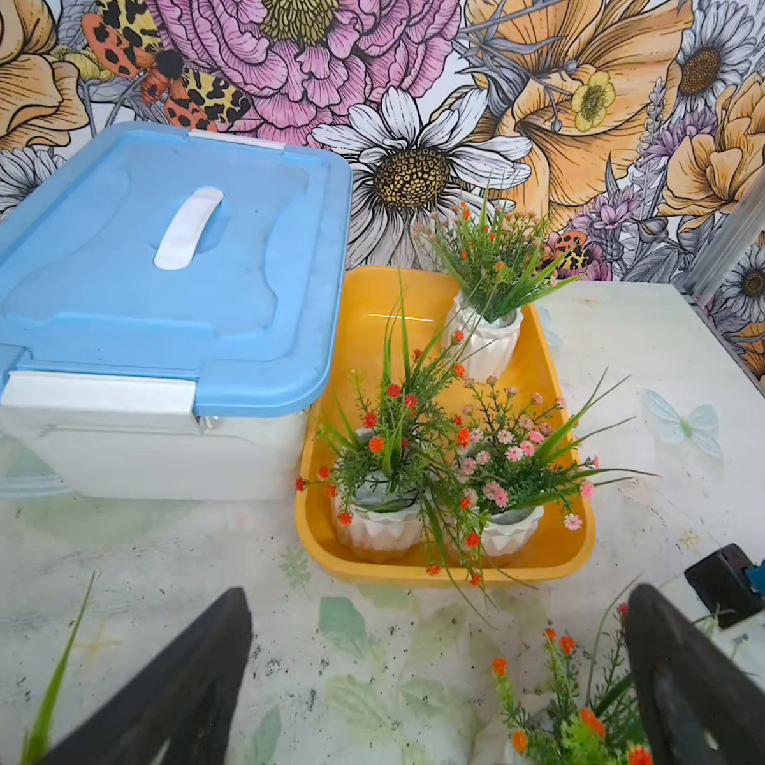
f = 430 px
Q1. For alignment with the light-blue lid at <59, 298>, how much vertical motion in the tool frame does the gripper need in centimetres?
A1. Up by 0.2 cm.

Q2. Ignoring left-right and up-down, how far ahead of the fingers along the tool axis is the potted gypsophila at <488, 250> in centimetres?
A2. 41.0 cm.

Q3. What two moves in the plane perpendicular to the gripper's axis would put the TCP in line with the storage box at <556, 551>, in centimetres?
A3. Right by 9.7 cm, down by 20.8 cm.

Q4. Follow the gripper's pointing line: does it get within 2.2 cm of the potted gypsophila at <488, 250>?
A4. No.

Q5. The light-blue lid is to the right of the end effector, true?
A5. No.

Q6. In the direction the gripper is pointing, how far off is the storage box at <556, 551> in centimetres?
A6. 20.0 cm.

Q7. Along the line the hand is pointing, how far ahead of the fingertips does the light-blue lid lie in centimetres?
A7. 20.3 cm.

